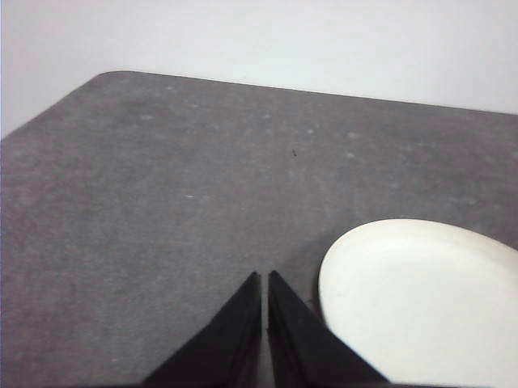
Q: What side-to-side motion aligns the claw with the white plate located at (421, 303) in cm? Just the number. Positive means right.
A: 12.1
Q: Gripper frame: the white plate located at (421, 303)'s up/down offset from the tool axis in cm? Just the number. Use signs: + is up.
A: -11.0
Q: How far in front of the end effector tip, along its axis, is the white plate located at (421, 303) in cm? Just the number.
A: 13.5
